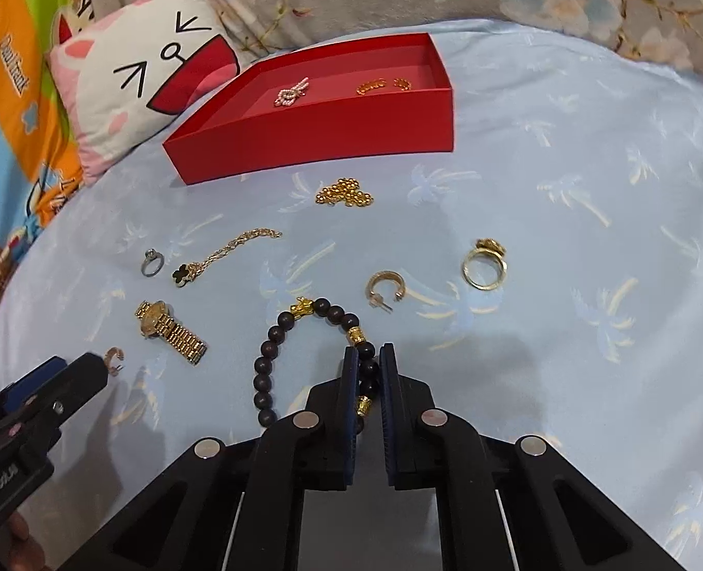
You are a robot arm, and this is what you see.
Using depth, how far is the surface at (622, 404) from the surface at (566, 224)?
A: 0.074 m
B: 0.104 m
B
Calculate the distance from the surface at (234, 379) to the surface at (528, 337).
A: 0.224 m
B: 0.131 m
C: 0.382 m
D: 0.077 m
B
Checking: how far is the surface at (566, 224) from my camera right now?
A: 0.301 m
B: 0.149 m
B
Distance of the surface at (622, 404) from camera < 0.2 m?
A: Yes
B: No
A
Say how far the surface at (507, 248) is from the surface at (213, 403).
A: 0.162 m
B: 0.280 m
C: 0.484 m
D: 0.837 m
A
Please compare the surface at (368, 318) and the surface at (528, 337) and say which is nearer to the camera.
A: the surface at (368, 318)
B: the surface at (528, 337)
B
